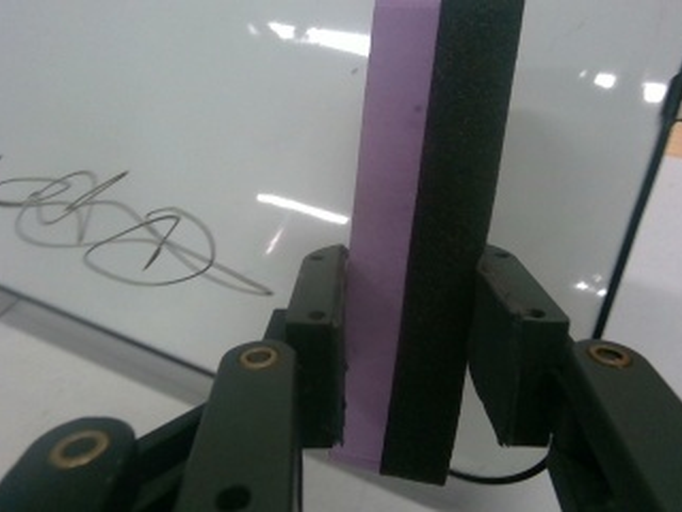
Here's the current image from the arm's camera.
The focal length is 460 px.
Check which of the scribble near x=105, y=218 and the point at x=548, y=52 is farther from the camera. Answer in a sentence. Answer: It's the scribble near x=105, y=218.
Is the camera more than 0.081 meters away from the point at x=303, y=54? Answer yes or no. Answer: Yes
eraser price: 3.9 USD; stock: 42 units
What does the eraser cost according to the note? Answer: The eraser costs 3.9 USD.
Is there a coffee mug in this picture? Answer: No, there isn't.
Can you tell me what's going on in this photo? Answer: A dark robotic gripper holds a purple and black block, which looks like an eraser, over a glossy white surface with dark looping scribbles on it.
Where along the depth axis is the point at x=275, y=269, counting from the camera? Answer in a sentence. Answer: The depth is 0.187 meters.
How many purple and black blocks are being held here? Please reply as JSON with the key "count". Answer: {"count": 1}
